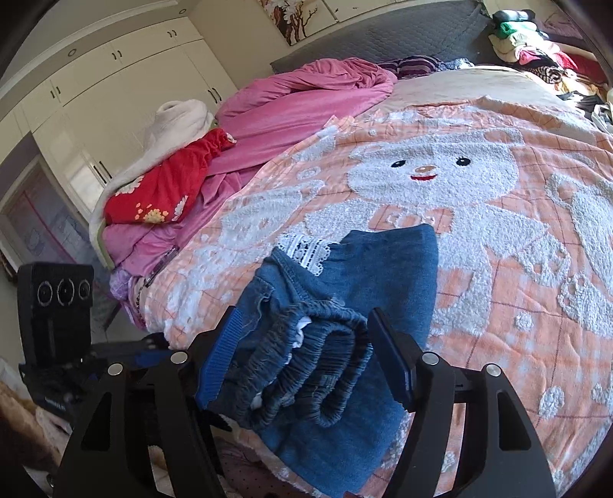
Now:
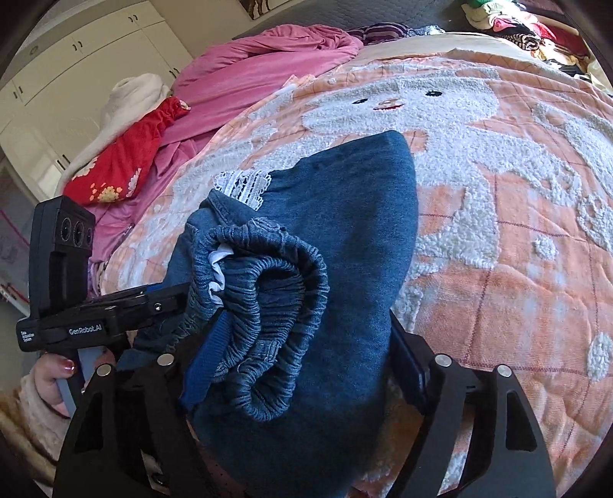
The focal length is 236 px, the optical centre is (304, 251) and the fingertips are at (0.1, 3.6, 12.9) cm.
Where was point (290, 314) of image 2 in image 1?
[343, 359]
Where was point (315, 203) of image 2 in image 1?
[364, 278]
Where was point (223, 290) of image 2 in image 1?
[299, 346]
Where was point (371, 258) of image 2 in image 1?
[401, 327]
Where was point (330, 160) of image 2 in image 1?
[377, 243]
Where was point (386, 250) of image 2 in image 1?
[412, 323]
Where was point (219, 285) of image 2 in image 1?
[298, 343]
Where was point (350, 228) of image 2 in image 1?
[389, 303]
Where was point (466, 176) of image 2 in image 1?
[476, 261]
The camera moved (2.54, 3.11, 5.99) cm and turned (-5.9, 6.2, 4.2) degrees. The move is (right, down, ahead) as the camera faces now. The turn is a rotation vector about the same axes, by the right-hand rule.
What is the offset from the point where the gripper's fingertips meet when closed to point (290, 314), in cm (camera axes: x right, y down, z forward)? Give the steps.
Match in image 1: (343, 359)
Lens distortion: too large to triangulate
Depth by eye ≈ 10.8 cm
Right of the camera = (x − centre x) × depth / focal length = (290 − 304) × 10.8 / 236 = -0.6 cm
Down from the camera = (y − centre y) × depth / focal length = (314 − 251) × 10.8 / 236 = 2.9 cm
From the fingertips = (right, down, depth) − fingertips = (-0.6, 2.9, 10.8) − (0.1, 3.6, 12.9) = (-0.7, -0.7, -2.1) cm
If I closed now, would that point be between the fingertips? maybe
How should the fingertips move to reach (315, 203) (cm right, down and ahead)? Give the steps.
Match in image 1: (364, 278)
Lens distortion: small
With the camera's turn undone = (364, 278) rotated by (5.9, -6.2, -4.2) degrees = (338, 250)
Disparity in y = 250 − 203 = 47 px
Pixels from centre = 250 − 251 = -1 px
Depth = (focal length × move down − pixels from centre × move ahead) / disparity = (236 × 3.11 − (-1) × 5.99) / 47 = (733.96 − (-5.99)) / 47 = 739.95 / 47 = 15.7 cm
Right of the camera = (x − centre x) × depth / focal length = (315 − 304) × 15.7 / 236 = 0.7 cm
Down from the camera = (y − centre y) × depth / focal length = (203 − 251) × 15.7 / 236 = -3.2 cm
From the fingertips = (right, down, depth) − fingertips = (0.7, -3.2, 15.7) − (0.1, 3.6, 12.9) = (0.6, -6.8, 2.8) cm
If I closed now, would that point be between the fingertips? no
